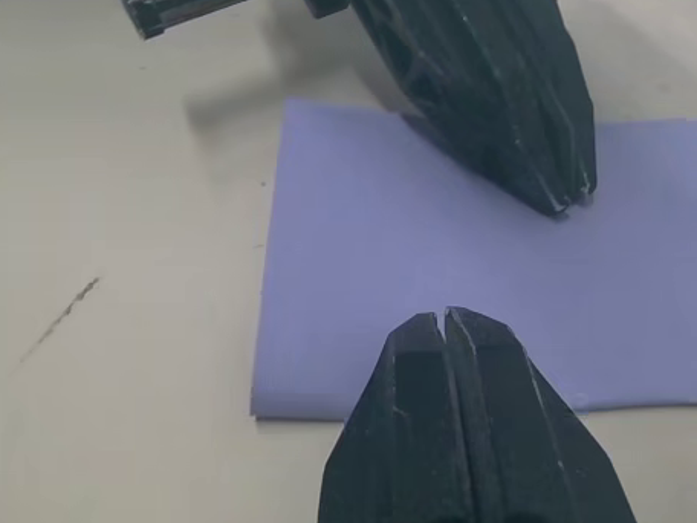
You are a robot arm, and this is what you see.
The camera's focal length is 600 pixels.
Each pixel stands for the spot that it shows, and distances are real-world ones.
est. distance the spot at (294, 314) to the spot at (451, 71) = 5.5cm
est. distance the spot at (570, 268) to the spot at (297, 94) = 8.3cm
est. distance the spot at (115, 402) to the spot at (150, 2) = 8.3cm
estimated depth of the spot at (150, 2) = 13.0cm
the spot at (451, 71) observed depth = 11.4cm
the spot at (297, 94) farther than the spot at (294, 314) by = 4.2cm
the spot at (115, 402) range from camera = 11.0cm
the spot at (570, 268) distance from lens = 11.4cm
